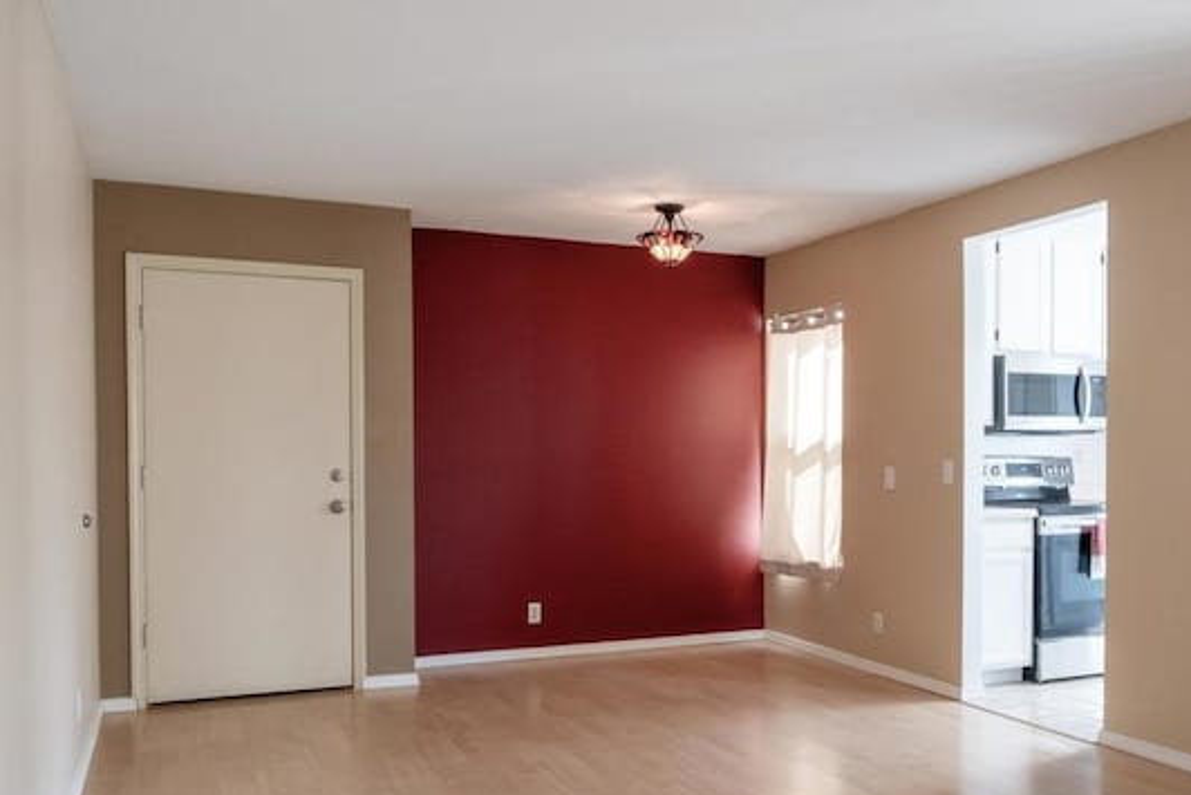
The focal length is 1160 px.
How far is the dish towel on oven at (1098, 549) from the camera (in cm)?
608.2
